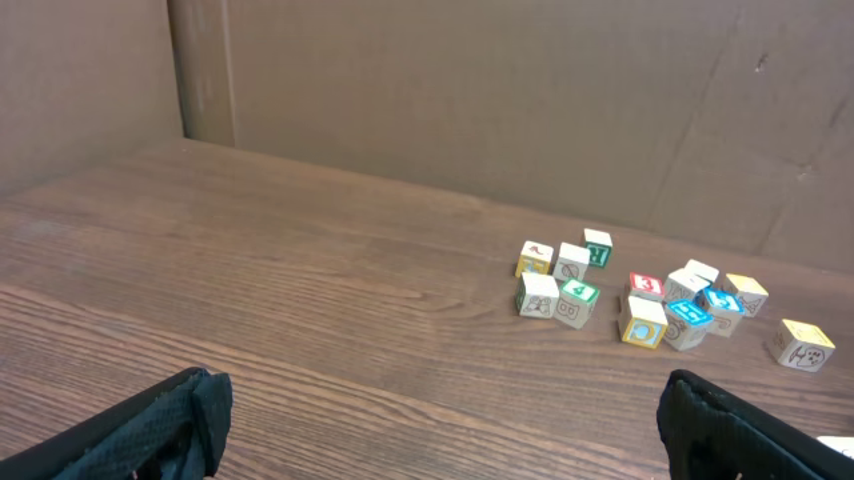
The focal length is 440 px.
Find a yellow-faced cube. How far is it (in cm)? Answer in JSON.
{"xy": [642, 322], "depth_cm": 37.2}
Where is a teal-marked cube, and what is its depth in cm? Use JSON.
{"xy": [597, 239], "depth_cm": 48.8}
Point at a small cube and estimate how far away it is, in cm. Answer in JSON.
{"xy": [802, 347], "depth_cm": 37.0}
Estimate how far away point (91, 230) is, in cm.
43.7
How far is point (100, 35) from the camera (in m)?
0.576
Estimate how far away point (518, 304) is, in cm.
40.8
